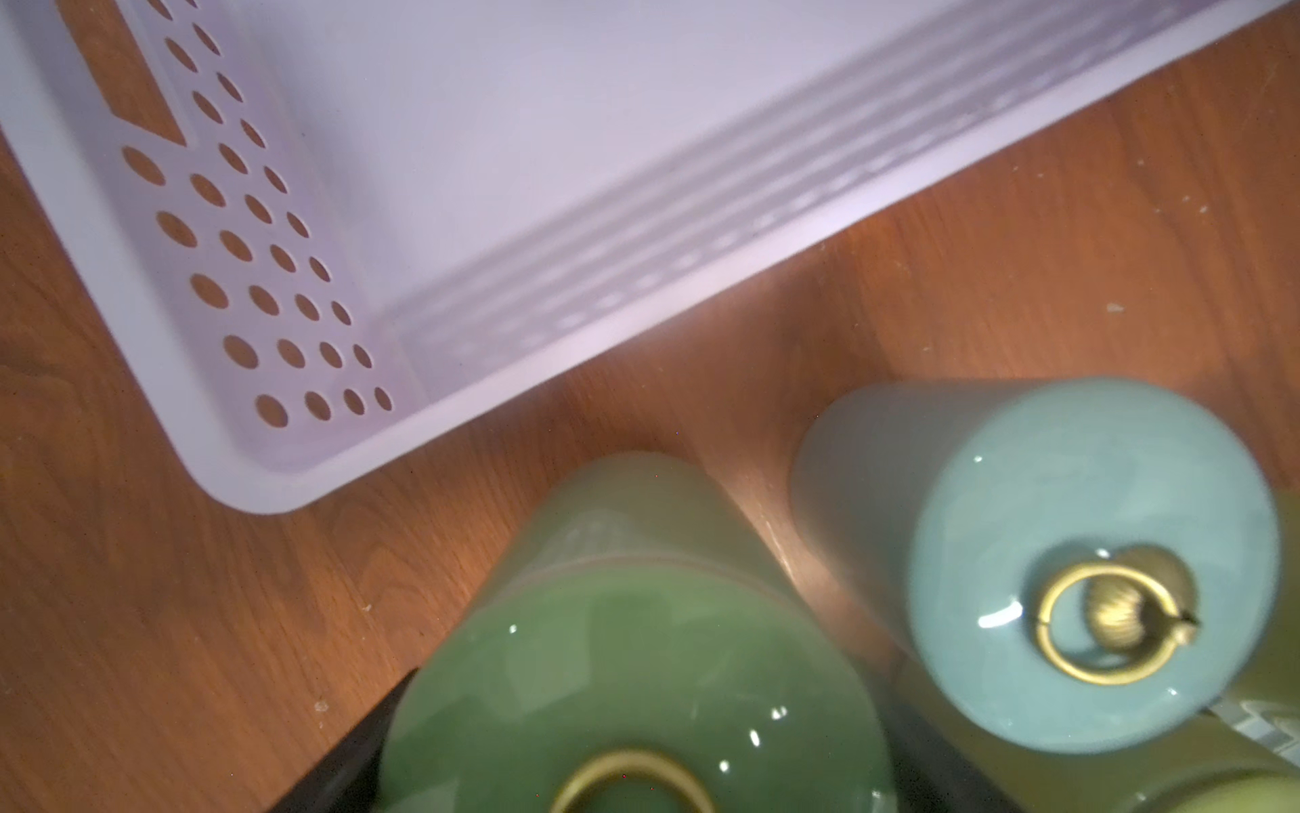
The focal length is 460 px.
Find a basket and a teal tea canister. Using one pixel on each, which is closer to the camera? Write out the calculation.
Basket: pixel (453, 190), depth ≈ 17.3 cm
Teal tea canister: pixel (1045, 523), depth ≈ 9.1 cm
Compare the depths: 9.1 < 17.3
Closer to the camera: teal tea canister
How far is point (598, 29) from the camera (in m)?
0.17
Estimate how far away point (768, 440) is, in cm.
18.2
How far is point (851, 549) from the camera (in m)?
0.13
